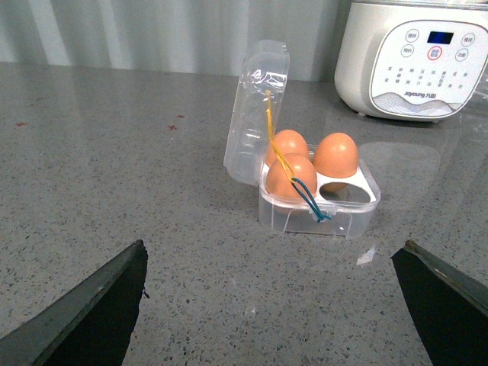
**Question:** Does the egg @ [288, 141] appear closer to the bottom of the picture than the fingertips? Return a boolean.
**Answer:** false

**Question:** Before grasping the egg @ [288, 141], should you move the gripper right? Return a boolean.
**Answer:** true

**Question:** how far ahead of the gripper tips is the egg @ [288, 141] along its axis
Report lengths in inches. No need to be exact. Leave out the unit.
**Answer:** 7

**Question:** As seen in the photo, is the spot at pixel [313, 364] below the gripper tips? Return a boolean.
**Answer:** true

